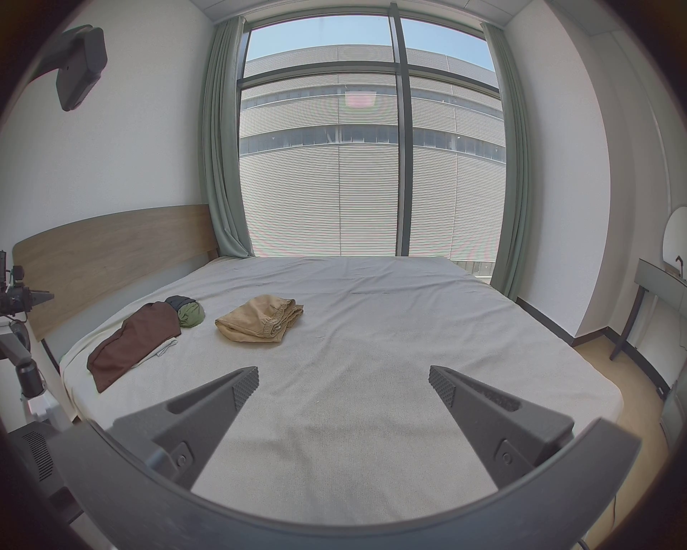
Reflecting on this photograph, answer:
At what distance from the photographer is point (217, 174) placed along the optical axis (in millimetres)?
1180

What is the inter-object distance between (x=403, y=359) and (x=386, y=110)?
1.790 m

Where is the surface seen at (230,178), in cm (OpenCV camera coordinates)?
(-89.0, -76.3, 123.0)

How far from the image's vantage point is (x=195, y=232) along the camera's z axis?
3.900 ft

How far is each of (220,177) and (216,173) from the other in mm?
48

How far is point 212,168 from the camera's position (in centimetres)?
116.5

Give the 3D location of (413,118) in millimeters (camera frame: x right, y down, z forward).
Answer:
(563, -1249, 1150)

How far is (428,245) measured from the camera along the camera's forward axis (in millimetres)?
1466

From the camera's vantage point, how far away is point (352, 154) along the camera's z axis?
4.417 feet

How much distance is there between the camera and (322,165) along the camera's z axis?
1371 mm

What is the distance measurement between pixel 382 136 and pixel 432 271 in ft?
3.813

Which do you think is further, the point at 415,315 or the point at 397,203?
the point at 397,203

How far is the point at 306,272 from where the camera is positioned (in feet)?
3.583

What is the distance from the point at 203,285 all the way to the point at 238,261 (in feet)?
1.605

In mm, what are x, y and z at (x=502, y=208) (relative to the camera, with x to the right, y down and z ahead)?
(1454, -609, 1296)

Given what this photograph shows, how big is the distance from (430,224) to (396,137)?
0.788 metres

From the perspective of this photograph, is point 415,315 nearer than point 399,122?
Yes

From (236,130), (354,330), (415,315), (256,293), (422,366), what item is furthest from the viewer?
(236,130)

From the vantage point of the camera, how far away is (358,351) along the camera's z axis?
0.472 m

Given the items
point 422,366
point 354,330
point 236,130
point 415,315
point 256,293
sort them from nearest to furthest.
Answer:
1. point 422,366
2. point 354,330
3. point 415,315
4. point 256,293
5. point 236,130

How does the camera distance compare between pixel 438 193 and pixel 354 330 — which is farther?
pixel 438 193

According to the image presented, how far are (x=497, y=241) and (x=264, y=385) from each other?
6.513 ft

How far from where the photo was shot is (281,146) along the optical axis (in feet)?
4.276
